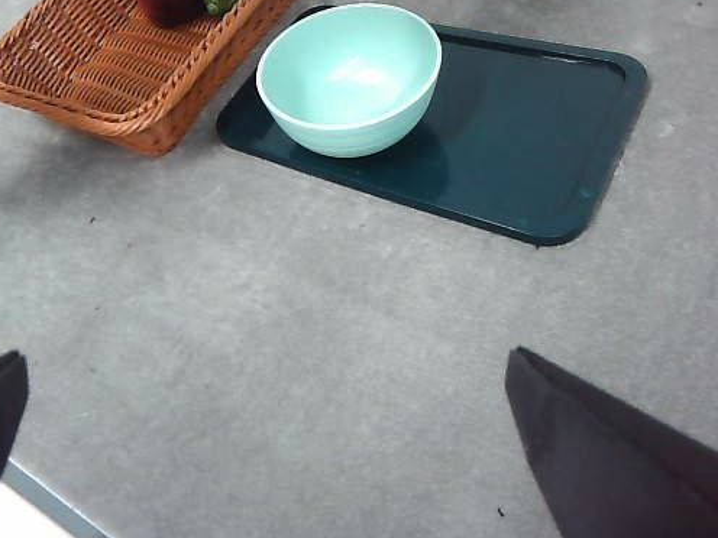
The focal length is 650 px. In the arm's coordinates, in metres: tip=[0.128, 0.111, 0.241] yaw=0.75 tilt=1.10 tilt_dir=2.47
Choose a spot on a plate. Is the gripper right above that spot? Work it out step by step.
Plate: pixel (537, 145)
Where the gripper would land: below the picture
Gap right in the picture ≈ 0.115 m
Gap up in the picture ≈ 0.247 m
Picture right, in the arm's axes = (cos(yaw), sin(yaw)) = (cos(0.75), sin(0.75)) = (0.732, 0.682)
Picture up, in the arm's axes = (-sin(yaw), cos(yaw)) = (-0.682, 0.732)
Move = gap right × picture right + gap up × picture up = 0.115 × (0.732, 0.682) + 0.247 × (-0.682, 0.732) = (-0.084, 0.259) m
Goal = tip + move = (0.128, 0.111) + (-0.084, 0.259) = (0.044, 0.370) m
Length of the move = √((-0.084)² + 0.259²) = 0.272 m
Lined up (within 0.02 m)? 0.272 ≥ 0.02, so no
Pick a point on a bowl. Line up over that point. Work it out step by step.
Bowl: pixel (349, 81)
Where the gripper would land: below the picture
Gap right in the picture ≈ 0.005 m
Gap up in the picture ≈ 0.324 m
Picture right, in the arm's axes = (cos(yaw), sin(yaw)) = (cos(0.75), sin(0.75)) = (0.732, 0.682)
Picture up, in the arm's axes = (-sin(yaw), cos(yaw)) = (-0.682, 0.732)
Move = gap right × picture right + gap up × picture up = 0.005 × (0.732, 0.682) + 0.324 × (-0.682, 0.732) = (-0.217, 0.241) m
Goal = tip + move = (0.128, 0.111) + (-0.217, 0.241) = (-0.089, 0.352) m
Length of the move = √((-0.217)² + 0.241²) = 0.324 m
Lined up before moving (within 0.02 m)? 0.324 ≥ 0.02, so no
